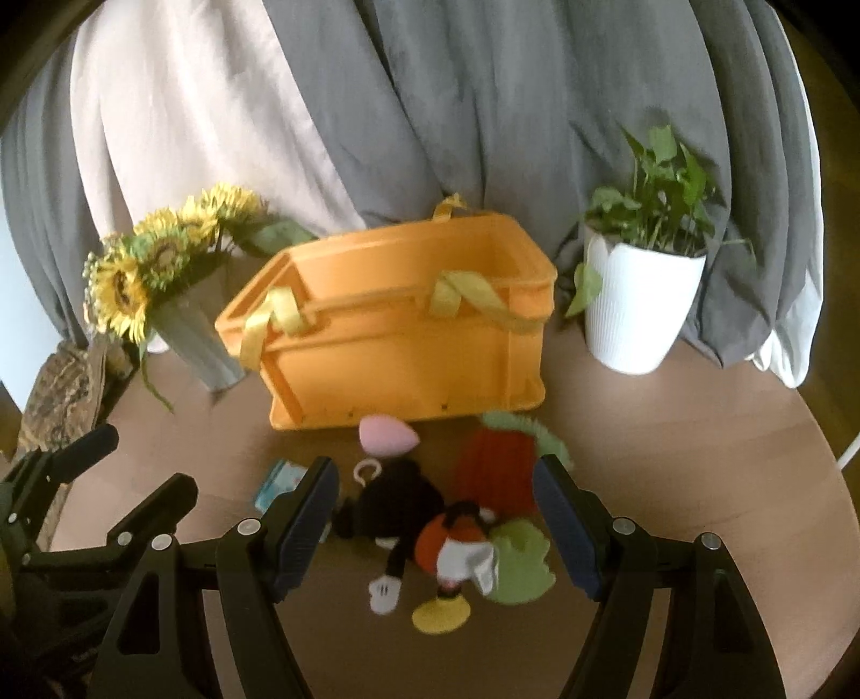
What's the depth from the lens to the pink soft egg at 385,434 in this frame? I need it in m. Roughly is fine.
Around 0.28 m
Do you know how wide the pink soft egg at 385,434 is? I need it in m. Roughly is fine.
Around 0.05 m
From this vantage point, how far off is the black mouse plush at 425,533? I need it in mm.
Around 177 mm
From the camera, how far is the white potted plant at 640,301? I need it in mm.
Around 268 mm
